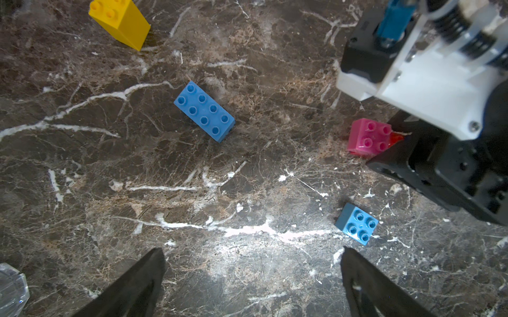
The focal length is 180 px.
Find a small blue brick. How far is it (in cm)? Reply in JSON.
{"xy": [194, 102], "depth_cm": 19.7}
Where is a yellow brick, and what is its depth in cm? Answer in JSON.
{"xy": [117, 14], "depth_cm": 17.6}
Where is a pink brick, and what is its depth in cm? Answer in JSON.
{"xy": [369, 136], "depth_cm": 18.7}
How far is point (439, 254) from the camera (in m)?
0.228
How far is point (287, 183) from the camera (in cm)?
22.1
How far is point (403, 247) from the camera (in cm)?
22.6
